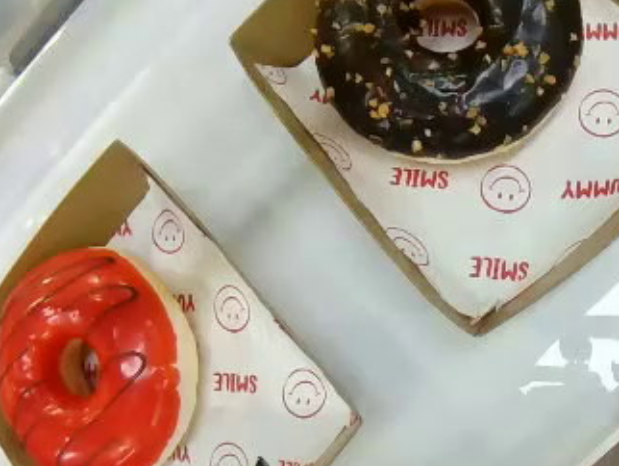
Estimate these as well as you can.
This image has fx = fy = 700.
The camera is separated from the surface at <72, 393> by 25.1 cm.
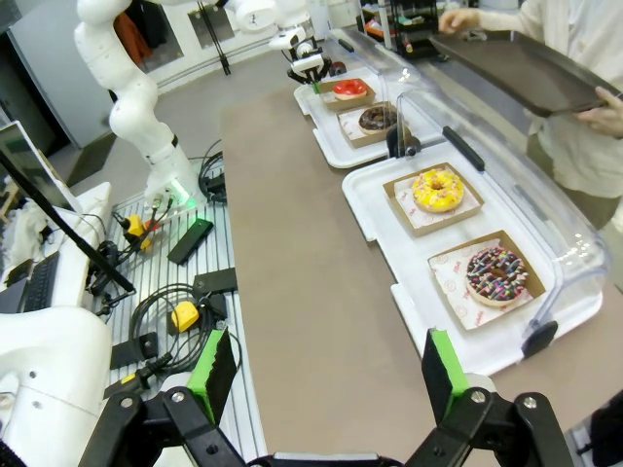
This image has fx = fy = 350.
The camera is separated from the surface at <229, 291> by 79.8 cm.
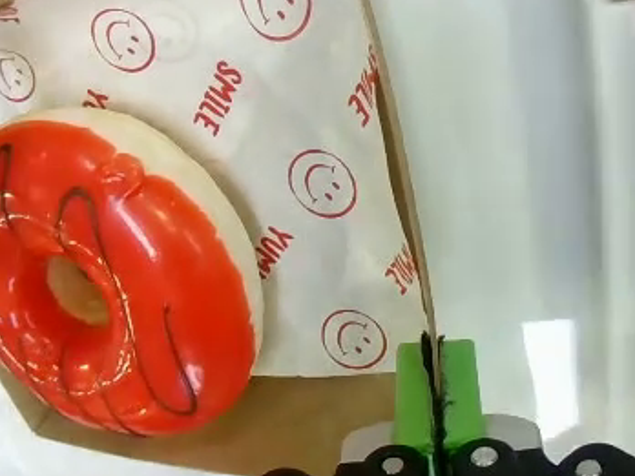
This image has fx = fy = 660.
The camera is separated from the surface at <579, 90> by 14.6 cm.
